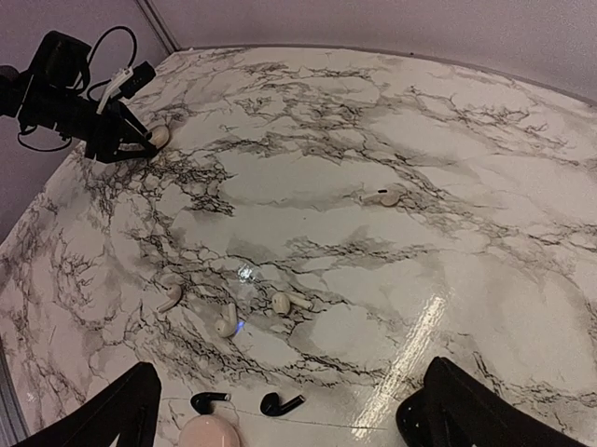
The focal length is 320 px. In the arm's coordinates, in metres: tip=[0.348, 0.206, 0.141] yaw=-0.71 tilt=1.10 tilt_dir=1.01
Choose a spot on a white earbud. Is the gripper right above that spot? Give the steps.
White earbud: pixel (225, 325)
Where the gripper would land: (349, 402)
Gap right in the picture ≈ -0.094 m
Gap up in the picture ≈ 0.065 m
Picture right, in the arm's axes = (cos(yaw), sin(yaw)) = (cos(-0.71), sin(-0.71)) = (0.758, -0.652)
Picture up, in the arm's axes = (-sin(yaw), cos(yaw)) = (0.652, 0.758)
Move = gap right * picture right + gap up * picture up = -0.094 * (0.758, -0.652) + 0.065 * (0.652, 0.758) = (-0.029, 0.111) m
Goal = tip + move = (0.348, 0.206) + (-0.029, 0.111) = (0.319, 0.317) m
Length of the move = sqrt((-0.029)^2 + 0.111^2) = 0.115 m
Lined up (within 0.02 m)? 0.115 >= 0.02, so no
